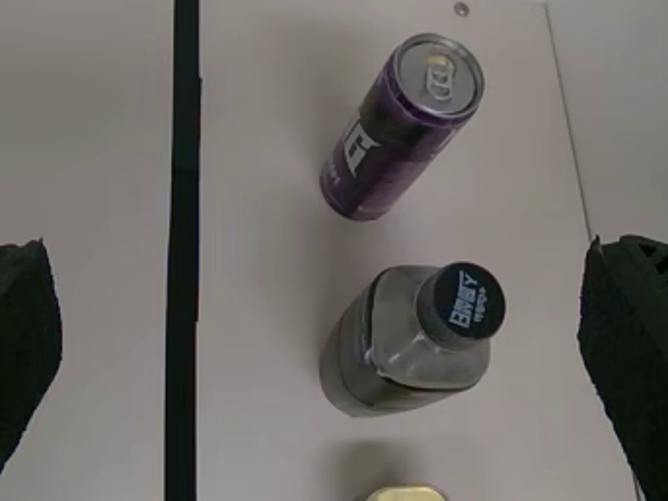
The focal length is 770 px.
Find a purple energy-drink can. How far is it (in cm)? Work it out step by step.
Pixel: (427, 90)
Endpoints: (364, 98), (434, 157)
Apparent size = √((434 − 364)² + (157 − 98)²) = 92 px
Actual size ≈ 5.3 cm
Distance = focal length × actual size ÷ apparent size = 770 × 5.3 ÷ 92 = 44.4 cm
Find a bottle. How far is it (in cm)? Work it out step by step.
Pixel: (409, 344)
Endpoints: (409, 265), (415, 406)
Apparent size = √((415 − 409)² + (406 − 265)²) = 141 px
Actual size ≈ 7.6 cm
Distance = focal length × actual size ÷ apparent size = 770 × 7.6 ÷ 141 = 41.5 cm
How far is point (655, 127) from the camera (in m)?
0.546
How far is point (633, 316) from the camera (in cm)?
8.9
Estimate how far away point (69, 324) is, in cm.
45.6
